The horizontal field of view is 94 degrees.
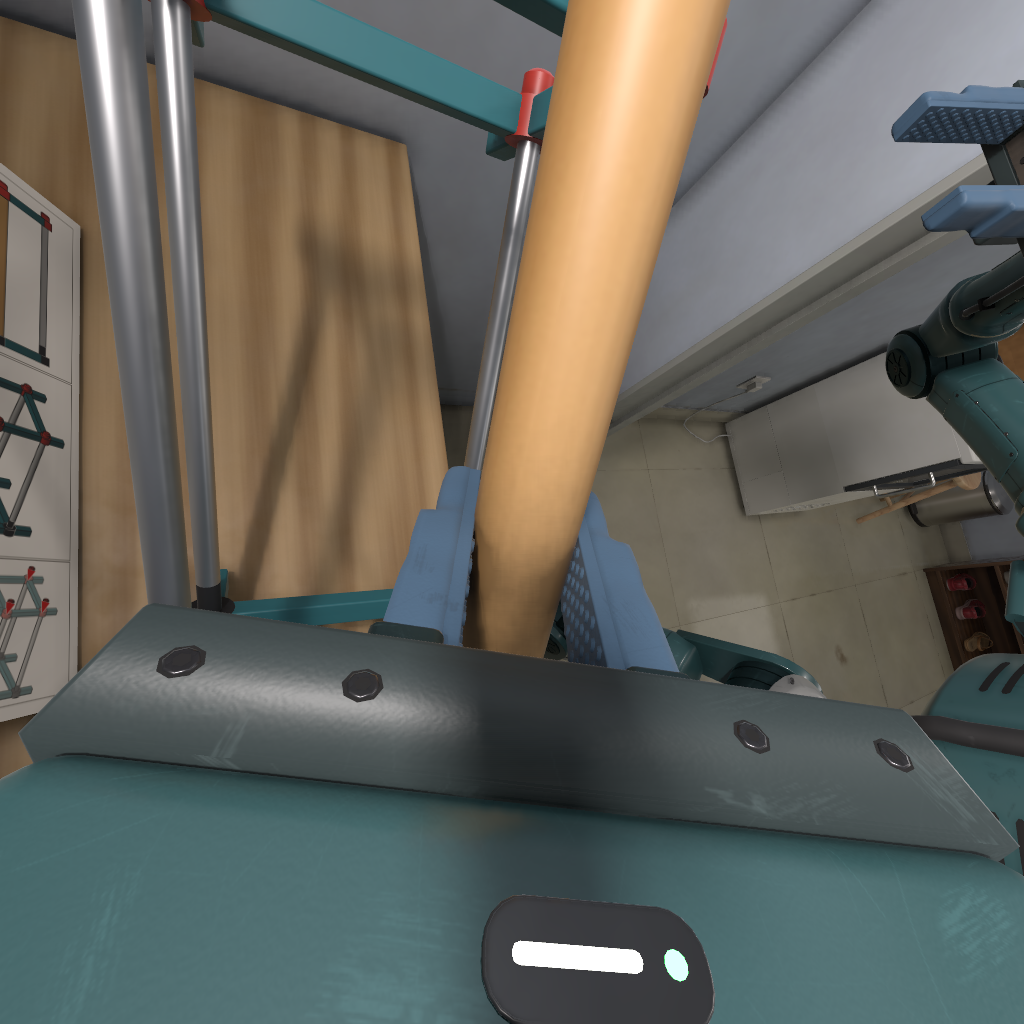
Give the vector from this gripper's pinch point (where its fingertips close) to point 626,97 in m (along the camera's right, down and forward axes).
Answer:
(0.017, -0.066, -0.074)

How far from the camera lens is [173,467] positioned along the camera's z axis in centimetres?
19.0

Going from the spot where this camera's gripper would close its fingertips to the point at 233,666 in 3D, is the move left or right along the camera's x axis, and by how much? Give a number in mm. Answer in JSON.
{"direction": "left", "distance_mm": 35}

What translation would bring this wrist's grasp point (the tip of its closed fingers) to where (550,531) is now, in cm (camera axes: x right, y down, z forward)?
(0.7, 0.7, -4.2)

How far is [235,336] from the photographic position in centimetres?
47.9

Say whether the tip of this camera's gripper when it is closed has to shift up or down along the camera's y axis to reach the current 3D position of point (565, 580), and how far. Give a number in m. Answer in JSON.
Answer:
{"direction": "down", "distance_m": 0.021}

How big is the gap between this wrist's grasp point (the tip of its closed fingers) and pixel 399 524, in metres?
0.382

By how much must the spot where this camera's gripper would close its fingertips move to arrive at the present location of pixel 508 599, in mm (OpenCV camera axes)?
(-3, 24, -35)

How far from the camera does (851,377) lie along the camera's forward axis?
1.636 meters

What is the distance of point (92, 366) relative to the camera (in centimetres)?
42.0

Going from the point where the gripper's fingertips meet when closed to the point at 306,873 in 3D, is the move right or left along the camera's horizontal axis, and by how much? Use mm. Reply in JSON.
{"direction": "left", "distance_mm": 19}

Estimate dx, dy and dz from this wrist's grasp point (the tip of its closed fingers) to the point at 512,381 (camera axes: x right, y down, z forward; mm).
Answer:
(-2, -26, -51)

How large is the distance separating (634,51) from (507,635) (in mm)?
118

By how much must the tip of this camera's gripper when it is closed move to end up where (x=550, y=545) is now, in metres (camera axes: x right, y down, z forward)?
(0.007, 0.010, -0.040)

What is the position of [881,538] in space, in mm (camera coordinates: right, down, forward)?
(1962, 141, 2510)

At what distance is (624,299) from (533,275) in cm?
1.9

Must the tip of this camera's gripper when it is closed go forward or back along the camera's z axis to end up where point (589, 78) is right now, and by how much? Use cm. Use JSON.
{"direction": "back", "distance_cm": 7.3}

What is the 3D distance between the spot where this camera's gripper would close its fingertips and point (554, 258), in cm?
7.8

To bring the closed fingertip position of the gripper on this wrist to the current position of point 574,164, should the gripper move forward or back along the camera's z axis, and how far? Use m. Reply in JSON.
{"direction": "back", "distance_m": 0.069}
